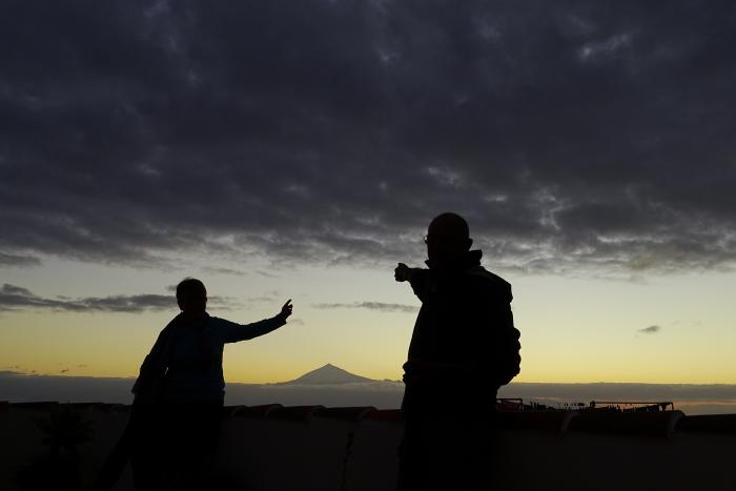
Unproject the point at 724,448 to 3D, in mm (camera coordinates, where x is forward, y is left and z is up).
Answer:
(2383, -1185, -673)

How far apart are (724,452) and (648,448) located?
12.8 inches

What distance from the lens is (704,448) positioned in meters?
2.46

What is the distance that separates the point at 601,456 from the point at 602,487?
0.38 feet

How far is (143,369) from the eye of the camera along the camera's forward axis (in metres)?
5.68

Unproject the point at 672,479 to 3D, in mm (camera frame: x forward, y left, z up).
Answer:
(2543, -1078, -830)

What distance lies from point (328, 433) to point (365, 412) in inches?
17.9

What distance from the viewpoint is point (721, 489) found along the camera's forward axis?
2357mm

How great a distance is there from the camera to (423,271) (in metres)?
3.55

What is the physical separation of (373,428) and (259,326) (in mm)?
1598

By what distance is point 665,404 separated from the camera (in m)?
5.93

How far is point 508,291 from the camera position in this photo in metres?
3.24

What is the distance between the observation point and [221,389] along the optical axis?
18.6ft

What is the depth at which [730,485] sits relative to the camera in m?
2.34

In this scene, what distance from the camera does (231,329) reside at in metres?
5.63

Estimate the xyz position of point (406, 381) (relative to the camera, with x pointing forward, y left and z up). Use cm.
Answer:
(335, -18, -63)
